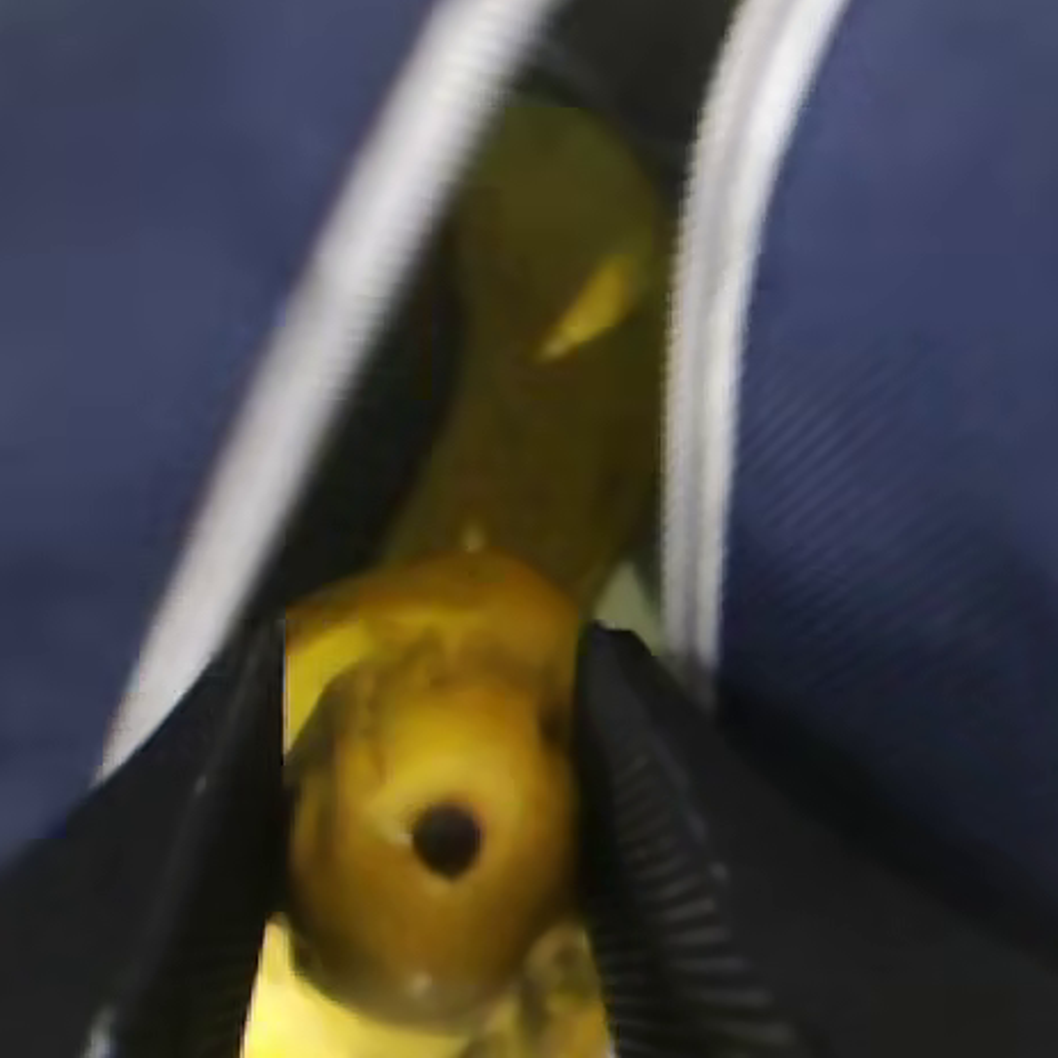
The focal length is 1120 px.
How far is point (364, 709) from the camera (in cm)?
9.8
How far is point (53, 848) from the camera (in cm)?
7.8
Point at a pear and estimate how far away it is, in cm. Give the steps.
Pixel: (426, 842)
Endpoints: (293, 830), (574, 830)
Size in the image = 574 - 293 = 281 px
True size ~ 2.5 cm
Depth = focal length * true size / size in the image = 1120 * 2.5 / 281 = 10.0 cm
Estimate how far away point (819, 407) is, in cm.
9.7
